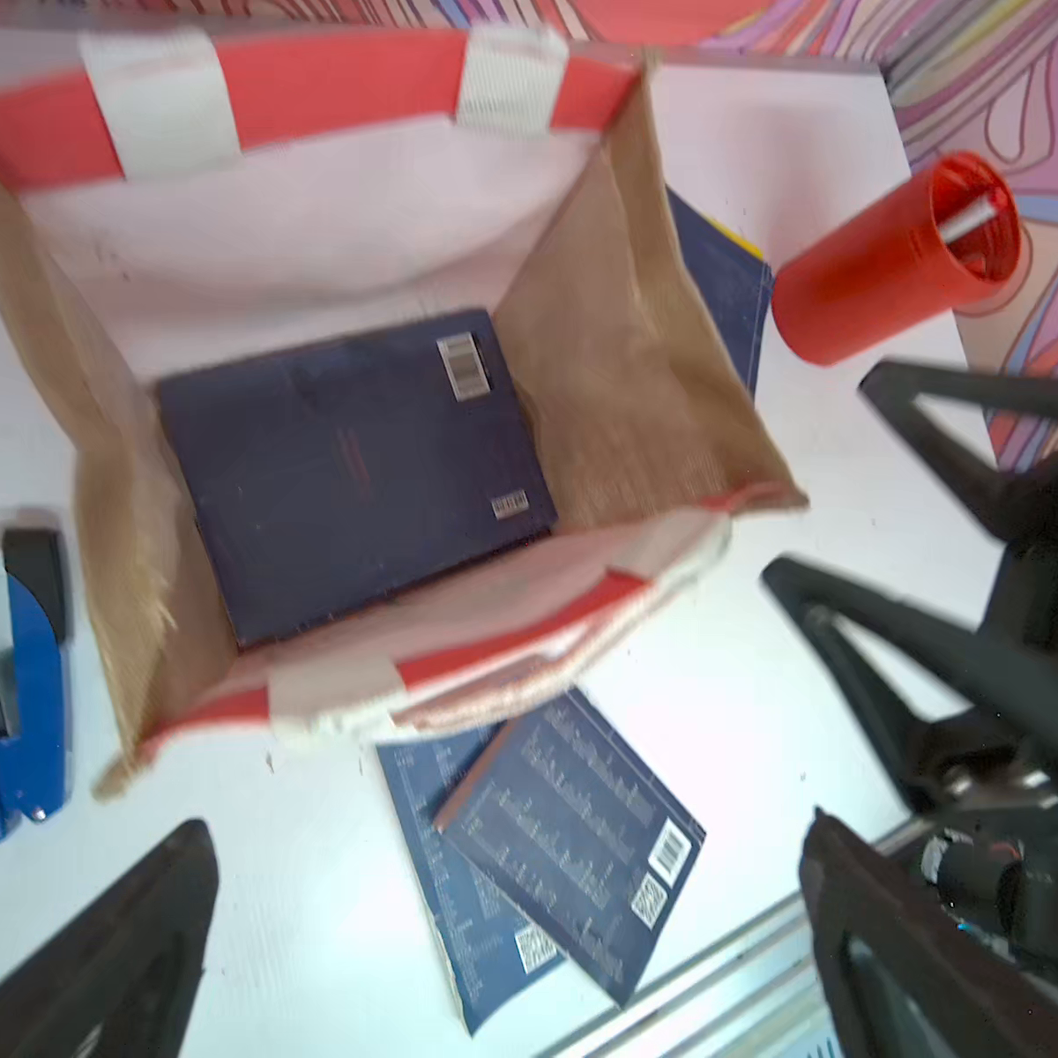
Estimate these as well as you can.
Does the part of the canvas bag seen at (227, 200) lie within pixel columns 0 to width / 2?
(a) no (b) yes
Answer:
(b) yes
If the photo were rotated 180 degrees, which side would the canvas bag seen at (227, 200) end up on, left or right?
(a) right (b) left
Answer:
(a) right
